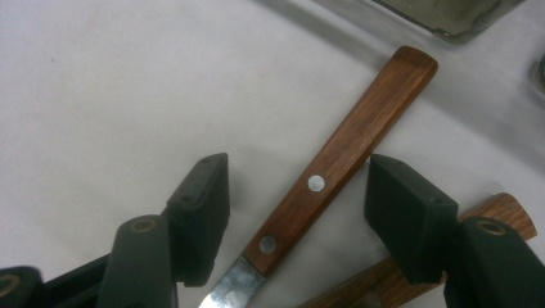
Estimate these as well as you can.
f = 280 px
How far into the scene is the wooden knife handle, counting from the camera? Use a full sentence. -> The wooden knife handle is at a depth of 3.9 inches.
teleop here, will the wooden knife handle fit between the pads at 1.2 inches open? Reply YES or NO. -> YES
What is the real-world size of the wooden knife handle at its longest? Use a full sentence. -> The span of the wooden knife handle along its longest direction is 3.8 inches.
